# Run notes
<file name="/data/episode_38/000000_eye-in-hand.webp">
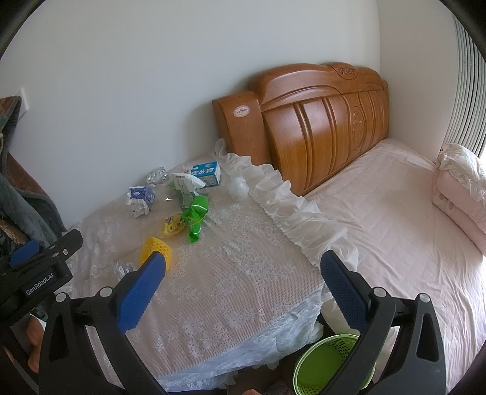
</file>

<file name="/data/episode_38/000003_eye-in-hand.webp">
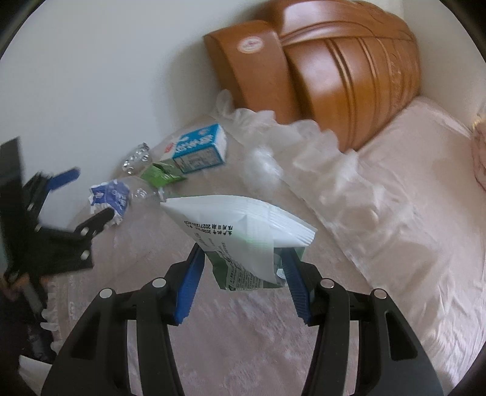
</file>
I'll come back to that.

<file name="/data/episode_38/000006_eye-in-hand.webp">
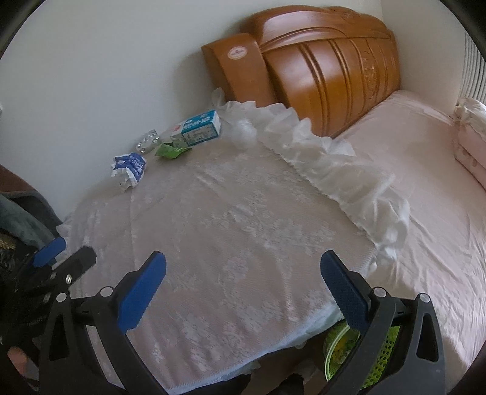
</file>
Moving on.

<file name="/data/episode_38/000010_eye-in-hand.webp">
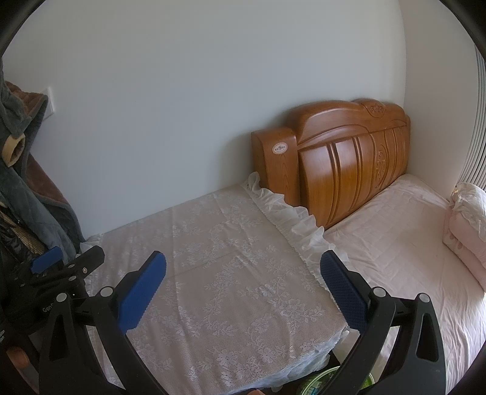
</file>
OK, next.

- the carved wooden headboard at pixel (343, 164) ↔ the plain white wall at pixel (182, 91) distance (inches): 27.0
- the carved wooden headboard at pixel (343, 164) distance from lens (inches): 28.2
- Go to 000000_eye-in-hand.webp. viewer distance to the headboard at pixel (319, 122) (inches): 28.0
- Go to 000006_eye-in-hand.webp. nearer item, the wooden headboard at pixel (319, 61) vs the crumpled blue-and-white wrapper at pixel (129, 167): crumpled blue-and-white wrapper
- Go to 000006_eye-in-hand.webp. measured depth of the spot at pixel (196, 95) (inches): 20.0
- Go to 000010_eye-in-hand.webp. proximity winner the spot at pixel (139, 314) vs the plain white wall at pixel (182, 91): spot at pixel (139, 314)
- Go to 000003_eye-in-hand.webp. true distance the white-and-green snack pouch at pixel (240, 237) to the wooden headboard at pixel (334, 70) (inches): 20.4
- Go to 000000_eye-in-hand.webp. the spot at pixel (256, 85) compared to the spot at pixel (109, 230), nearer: spot at pixel (109, 230)
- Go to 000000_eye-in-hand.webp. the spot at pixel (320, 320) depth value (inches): 22.1
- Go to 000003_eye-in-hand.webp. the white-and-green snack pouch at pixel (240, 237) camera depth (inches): 3.2
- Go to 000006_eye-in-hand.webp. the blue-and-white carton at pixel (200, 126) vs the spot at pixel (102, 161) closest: blue-and-white carton at pixel (200, 126)
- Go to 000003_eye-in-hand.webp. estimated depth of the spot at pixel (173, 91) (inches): 14.4
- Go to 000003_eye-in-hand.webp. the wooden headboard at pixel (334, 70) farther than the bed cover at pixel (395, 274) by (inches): 9.3
